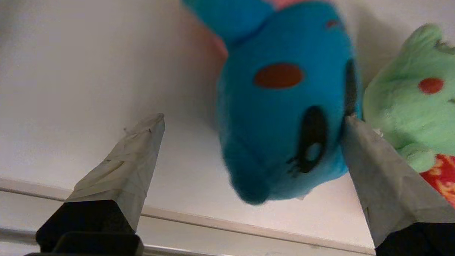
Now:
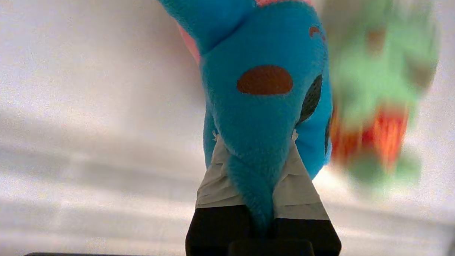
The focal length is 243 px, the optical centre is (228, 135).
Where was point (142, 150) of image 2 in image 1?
[170, 216]
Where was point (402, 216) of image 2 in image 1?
out of view
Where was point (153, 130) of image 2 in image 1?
[184, 192]
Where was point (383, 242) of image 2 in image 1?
out of view
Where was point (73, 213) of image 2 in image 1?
out of view
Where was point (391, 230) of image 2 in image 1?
out of view
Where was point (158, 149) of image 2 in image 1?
[189, 214]
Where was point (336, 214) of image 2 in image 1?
out of view
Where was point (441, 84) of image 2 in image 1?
out of view
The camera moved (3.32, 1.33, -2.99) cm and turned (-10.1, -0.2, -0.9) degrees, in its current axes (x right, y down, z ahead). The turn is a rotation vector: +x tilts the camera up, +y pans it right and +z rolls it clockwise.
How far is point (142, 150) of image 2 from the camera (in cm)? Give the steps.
Same point in image 1: (170, 216)
Lens distortion: small
With the camera's turn undone = (170, 216) rotated by (10.1, 0.2, 0.9) degrees = (172, 170)
Disparity in x = 172 − 142 = 30 px
Pixels from centre = 172 − 228 = -56 px
Depth = (focal length × move right − pixels from centre × move ahead) ÷ disparity = (243 × 3.32 − (-56) × (-2.99)) ÷ 30 = (806.76 − 167.44) ÷ 30 = 639.32 ÷ 30 = 21.3 cm
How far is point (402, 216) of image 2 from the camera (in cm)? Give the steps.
Same point in image 1: out of view, so can't triangulate
Depth ≈ 37.4 cm
